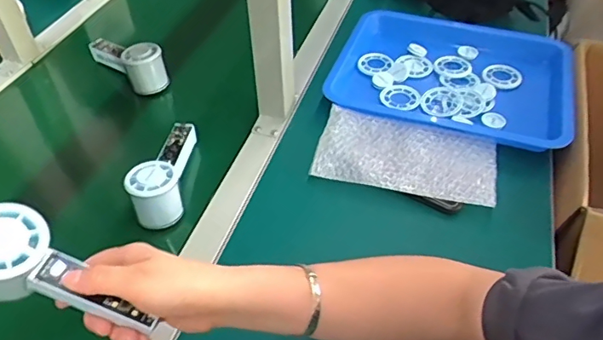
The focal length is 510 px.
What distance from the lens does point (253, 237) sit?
0.74 m

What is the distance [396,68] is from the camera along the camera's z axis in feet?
2.63

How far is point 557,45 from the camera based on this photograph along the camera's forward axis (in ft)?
2.67

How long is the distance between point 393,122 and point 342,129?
0.242 feet

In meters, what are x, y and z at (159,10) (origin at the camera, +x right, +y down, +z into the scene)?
(-0.479, -0.538, 1.725)

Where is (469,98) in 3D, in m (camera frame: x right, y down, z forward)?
(0.248, -0.105, 0.745)

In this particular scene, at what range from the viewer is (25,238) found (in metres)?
0.37

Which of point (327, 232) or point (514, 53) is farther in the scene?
point (514, 53)

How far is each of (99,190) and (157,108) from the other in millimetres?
290

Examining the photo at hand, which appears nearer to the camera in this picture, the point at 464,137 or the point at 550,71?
the point at 464,137

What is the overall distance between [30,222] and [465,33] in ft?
2.37

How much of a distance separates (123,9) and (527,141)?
2.794 ft

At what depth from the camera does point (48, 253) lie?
384 mm

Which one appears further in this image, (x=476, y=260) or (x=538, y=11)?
(x=538, y=11)

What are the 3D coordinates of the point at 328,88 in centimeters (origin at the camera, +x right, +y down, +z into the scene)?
(3.8, -11.6, 71.9)

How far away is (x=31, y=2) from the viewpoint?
36.63 inches

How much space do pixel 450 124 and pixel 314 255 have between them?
26.4 cm

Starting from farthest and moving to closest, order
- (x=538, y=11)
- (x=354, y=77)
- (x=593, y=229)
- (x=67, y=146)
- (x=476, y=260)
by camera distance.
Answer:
(x=67, y=146) > (x=538, y=11) > (x=354, y=77) > (x=476, y=260) > (x=593, y=229)

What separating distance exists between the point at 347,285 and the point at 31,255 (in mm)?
240

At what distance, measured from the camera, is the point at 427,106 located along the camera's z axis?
2.433ft

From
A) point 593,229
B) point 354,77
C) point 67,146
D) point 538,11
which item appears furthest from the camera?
point 67,146

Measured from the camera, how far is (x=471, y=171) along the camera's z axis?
622mm

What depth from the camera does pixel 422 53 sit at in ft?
2.81
